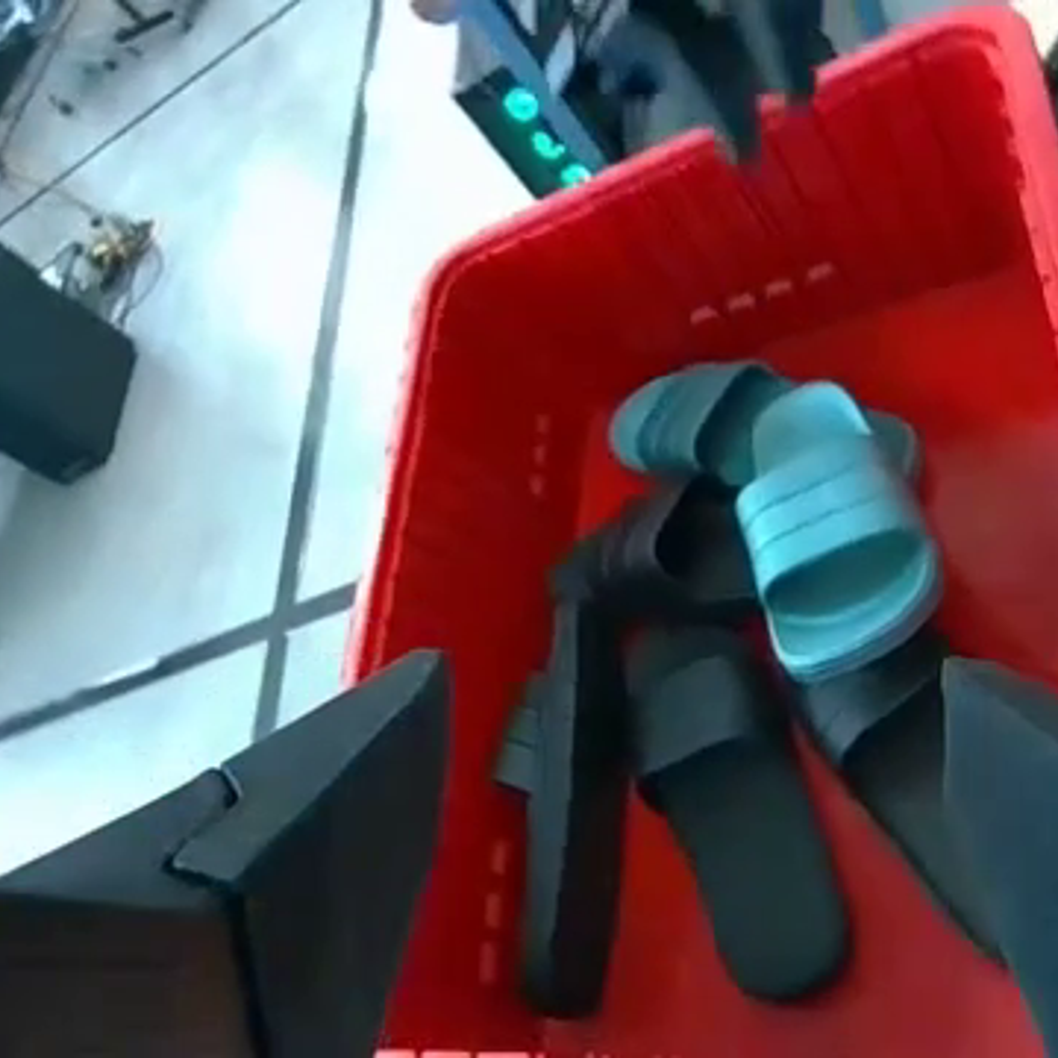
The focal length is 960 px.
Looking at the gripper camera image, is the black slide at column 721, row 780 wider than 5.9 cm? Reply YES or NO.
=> YES
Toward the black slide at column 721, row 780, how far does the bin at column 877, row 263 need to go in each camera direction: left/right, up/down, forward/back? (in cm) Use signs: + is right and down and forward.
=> -12.7, 35.2, -11.7
